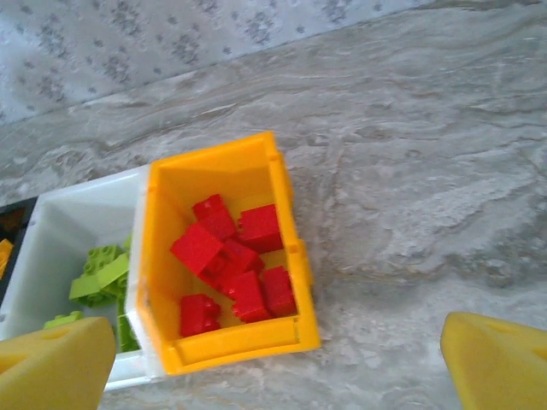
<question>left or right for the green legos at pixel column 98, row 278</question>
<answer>Left.</answer>
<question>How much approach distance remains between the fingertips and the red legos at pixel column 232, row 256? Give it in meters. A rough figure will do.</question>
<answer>0.16 m.</answer>
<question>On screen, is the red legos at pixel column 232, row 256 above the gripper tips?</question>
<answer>Yes.</answer>
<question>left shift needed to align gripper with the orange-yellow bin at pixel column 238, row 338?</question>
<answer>Yes.</answer>
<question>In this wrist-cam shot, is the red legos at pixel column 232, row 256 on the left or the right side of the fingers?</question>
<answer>Left.</answer>
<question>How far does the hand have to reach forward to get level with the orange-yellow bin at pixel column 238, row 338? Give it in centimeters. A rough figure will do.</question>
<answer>11 cm.</answer>
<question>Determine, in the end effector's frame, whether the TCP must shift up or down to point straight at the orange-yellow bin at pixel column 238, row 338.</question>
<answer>Down.</answer>
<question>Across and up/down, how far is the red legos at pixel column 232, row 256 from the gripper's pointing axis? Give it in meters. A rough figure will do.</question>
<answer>Left by 0.04 m and down by 0.08 m.</answer>
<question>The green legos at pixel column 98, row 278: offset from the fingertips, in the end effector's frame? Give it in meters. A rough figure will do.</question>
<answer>Left by 0.17 m, down by 0.12 m and forward by 0.18 m.</answer>
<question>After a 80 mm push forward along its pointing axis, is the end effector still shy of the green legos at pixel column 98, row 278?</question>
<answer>Yes.</answer>
